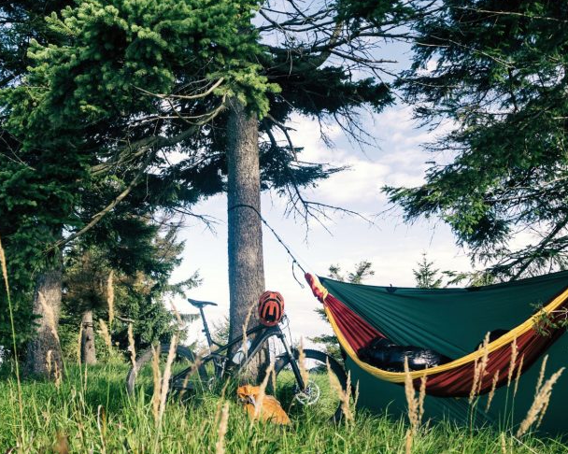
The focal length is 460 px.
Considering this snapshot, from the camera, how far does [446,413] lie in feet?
14.8

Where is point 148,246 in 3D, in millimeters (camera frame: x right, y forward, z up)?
(-2395, 8130, -310)

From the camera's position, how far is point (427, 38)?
550 centimetres

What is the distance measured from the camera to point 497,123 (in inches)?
158

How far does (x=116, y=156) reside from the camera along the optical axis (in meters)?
5.05

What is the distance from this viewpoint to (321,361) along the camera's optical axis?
11.9ft

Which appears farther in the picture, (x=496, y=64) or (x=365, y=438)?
(x=496, y=64)

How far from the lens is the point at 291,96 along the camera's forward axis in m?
6.52

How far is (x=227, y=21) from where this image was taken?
12.4 feet

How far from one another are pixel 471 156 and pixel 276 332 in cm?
225

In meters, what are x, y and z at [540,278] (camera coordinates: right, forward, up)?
(2.27, 4.25, -0.44)

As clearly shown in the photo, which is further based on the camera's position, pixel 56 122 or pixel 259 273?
pixel 259 273

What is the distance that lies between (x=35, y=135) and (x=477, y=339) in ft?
15.7

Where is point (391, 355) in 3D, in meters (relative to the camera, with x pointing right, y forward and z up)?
(0.96, 4.32, -1.14)

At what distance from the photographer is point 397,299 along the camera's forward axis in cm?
506

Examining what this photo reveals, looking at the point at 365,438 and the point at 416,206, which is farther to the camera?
the point at 416,206

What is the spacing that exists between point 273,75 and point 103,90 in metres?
2.58

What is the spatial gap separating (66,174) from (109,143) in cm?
105

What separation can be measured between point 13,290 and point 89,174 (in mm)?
1583

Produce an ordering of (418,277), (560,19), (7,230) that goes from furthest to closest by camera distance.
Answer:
1. (418,277)
2. (7,230)
3. (560,19)

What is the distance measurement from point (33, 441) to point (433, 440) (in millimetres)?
1731

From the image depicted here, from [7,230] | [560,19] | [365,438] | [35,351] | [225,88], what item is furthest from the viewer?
[35,351]

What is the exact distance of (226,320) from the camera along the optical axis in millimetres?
5773
